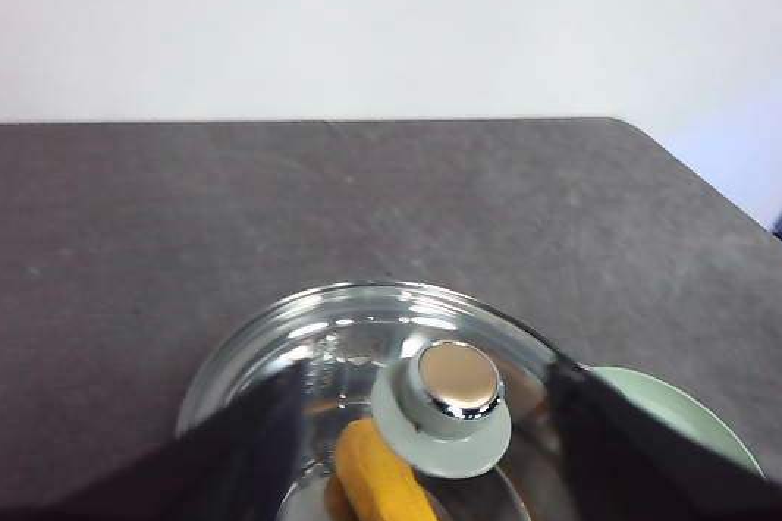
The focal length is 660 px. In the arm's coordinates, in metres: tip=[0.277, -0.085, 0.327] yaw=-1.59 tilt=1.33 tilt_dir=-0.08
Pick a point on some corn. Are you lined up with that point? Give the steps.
Corn: at (396, 517)
Going straight down, the gripper lands: below the image
Offset right in the image ≈ 0.033 m
Offset up in the image ≈ 0.099 m
Image right, in the arm's axes = (cos(yaw), sin(yaw)) = (cos(-1.59), sin(-1.59)) = (-0.019, -1.000)
Image up, in the arm's axes = (-sin(yaw), cos(yaw)) = (1.000, -0.019)
Move = offset right × image right + offset up × image up = 0.033 × (-0.019, -1.000) + 0.099 × (1.000, -0.019) = (0.098, -0.035) m
Goal = tip + move = (0.277, -0.085) + (0.098, -0.035) = (0.375, -0.120) m
Length of the move = √(0.098² + (-0.035)²) = 0.104 m
Lined up (within 0.02 m)? 0.104 ≥ 0.02, so no
